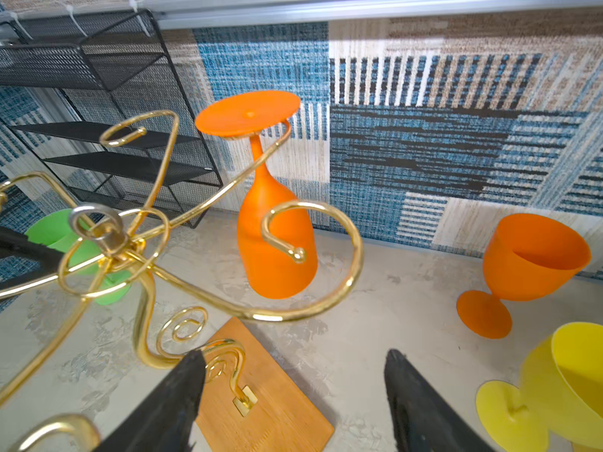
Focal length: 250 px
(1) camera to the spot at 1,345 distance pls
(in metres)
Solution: The depth is 0.446m.
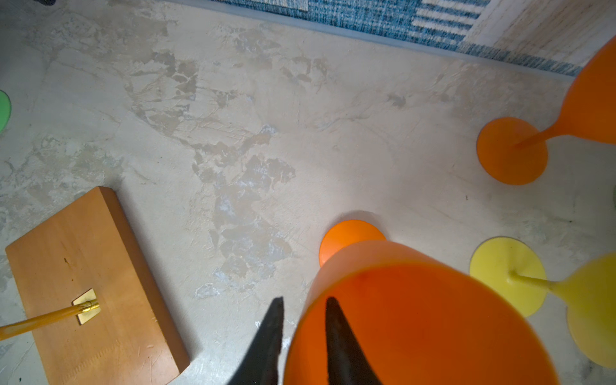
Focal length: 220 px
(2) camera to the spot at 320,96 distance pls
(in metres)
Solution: The depth is 0.273m.
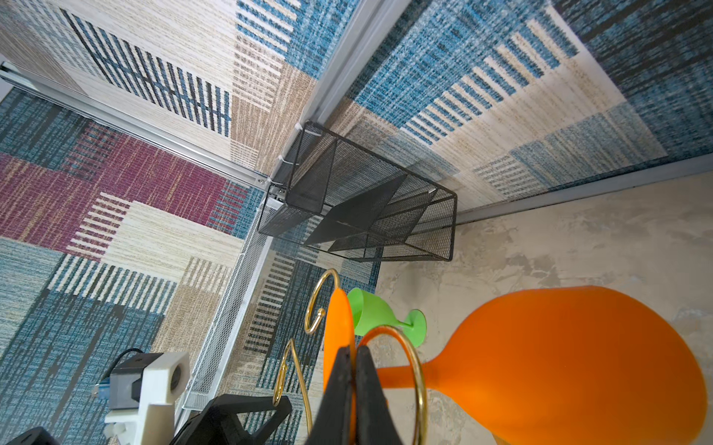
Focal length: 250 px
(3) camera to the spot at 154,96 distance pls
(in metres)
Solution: The depth is 0.473m.
